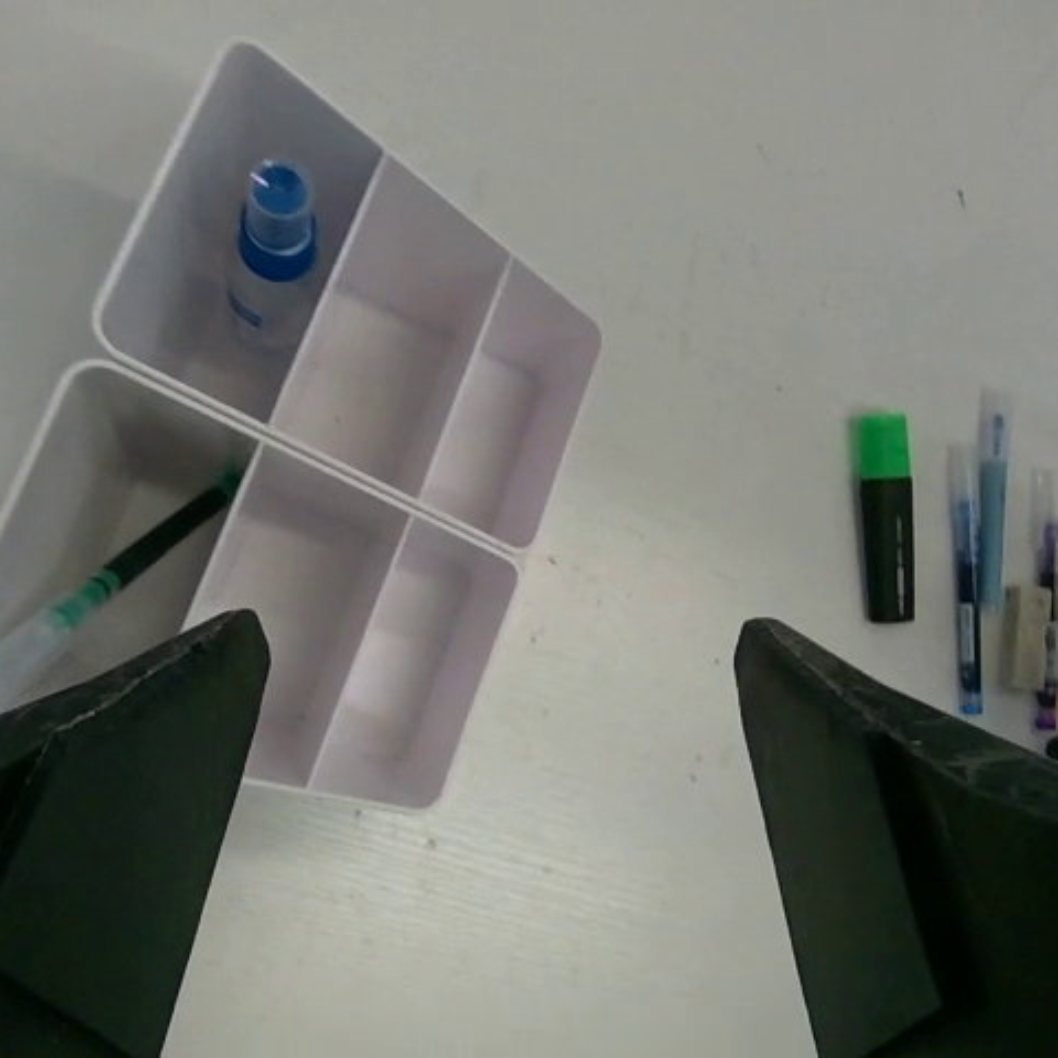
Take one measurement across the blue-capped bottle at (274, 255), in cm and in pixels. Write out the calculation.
Physical size ≈ 2.3 cm
Opposite edges: (235, 251), (314, 260)
Apparent size = √((314 - 235)² + (260 - 251)²) = 80 px
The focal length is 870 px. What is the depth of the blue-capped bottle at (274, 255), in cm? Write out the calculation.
Distance from the camera = focal length · physical size / apparent size = 870 · 2.3 / 80 = 25.0 cm
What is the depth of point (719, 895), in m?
0.41
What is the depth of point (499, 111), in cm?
39.4
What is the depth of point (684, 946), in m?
0.40
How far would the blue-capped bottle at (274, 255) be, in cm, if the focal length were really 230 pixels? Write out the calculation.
Distance from the camera = focal length · physical size / apparent size = 230 · 2.3 / 80 = 6.6 cm
